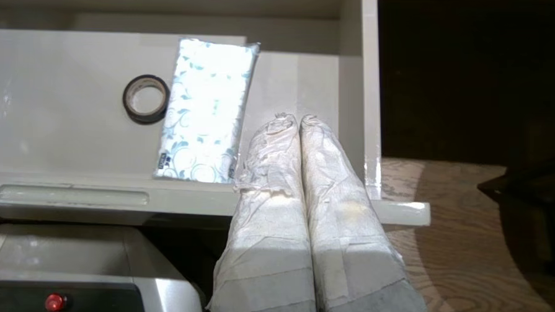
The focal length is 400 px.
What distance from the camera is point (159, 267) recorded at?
622 millimetres

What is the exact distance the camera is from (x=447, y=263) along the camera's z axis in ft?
2.85

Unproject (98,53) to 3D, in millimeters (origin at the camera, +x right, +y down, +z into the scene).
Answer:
(-257, -147, 561)

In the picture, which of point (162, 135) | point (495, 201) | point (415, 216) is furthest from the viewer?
point (495, 201)

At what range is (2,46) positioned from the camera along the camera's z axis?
0.56m

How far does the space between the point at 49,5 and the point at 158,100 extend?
0.22 metres

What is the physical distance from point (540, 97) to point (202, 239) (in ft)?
2.85

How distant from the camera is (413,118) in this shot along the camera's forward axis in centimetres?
95.3

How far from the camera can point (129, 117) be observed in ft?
1.77

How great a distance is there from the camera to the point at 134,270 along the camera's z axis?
61.6 centimetres

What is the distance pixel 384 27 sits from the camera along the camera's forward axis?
1.02m

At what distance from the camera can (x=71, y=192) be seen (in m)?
0.31

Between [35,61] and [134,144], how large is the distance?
19.8 cm

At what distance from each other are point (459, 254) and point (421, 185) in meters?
0.17

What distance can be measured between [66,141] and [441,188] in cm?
76.6

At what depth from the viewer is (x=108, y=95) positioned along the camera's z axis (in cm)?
54.7

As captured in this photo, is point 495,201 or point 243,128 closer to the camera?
point 243,128

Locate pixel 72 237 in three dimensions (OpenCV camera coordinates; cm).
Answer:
(-32.8, 13.0, 62.5)

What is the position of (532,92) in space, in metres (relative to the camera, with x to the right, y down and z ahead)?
(0.617, -0.154, 0.977)

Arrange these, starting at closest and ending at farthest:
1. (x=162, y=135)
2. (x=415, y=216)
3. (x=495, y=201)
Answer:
(x=415, y=216)
(x=162, y=135)
(x=495, y=201)

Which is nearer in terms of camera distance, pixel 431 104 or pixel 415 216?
pixel 415 216
